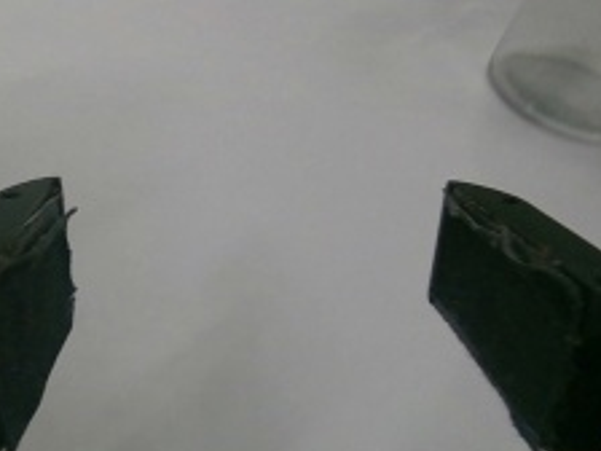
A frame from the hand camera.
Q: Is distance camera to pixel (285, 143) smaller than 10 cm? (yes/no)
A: no
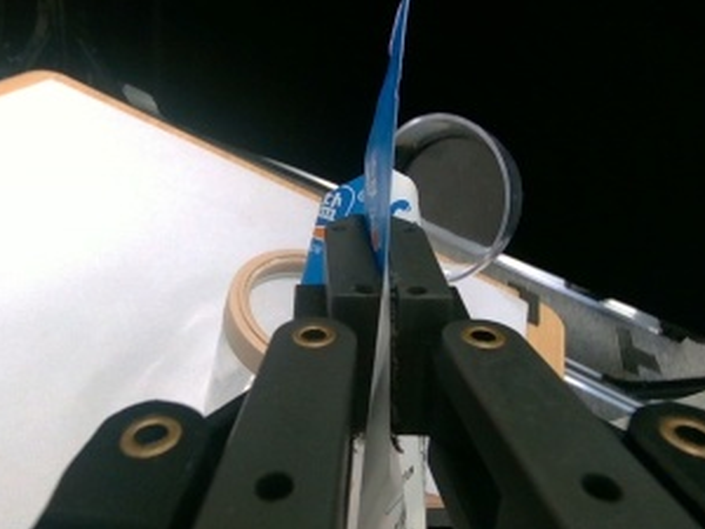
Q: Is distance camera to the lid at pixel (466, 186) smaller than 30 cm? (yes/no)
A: yes
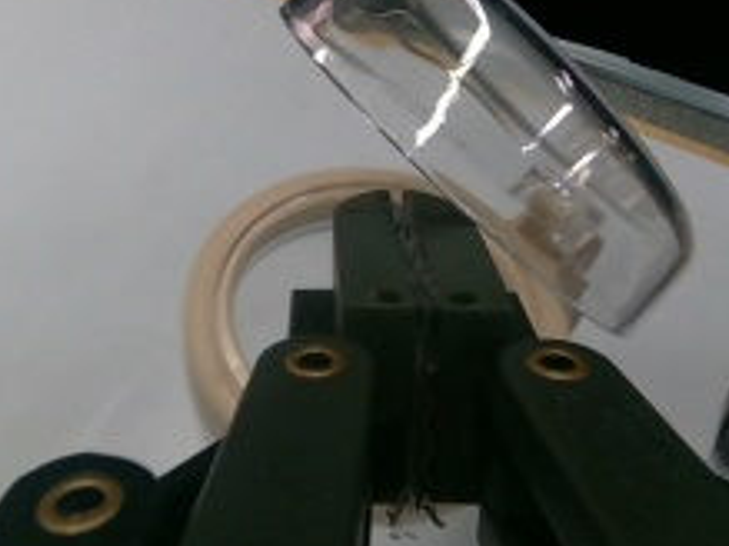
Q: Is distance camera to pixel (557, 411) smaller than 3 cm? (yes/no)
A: no
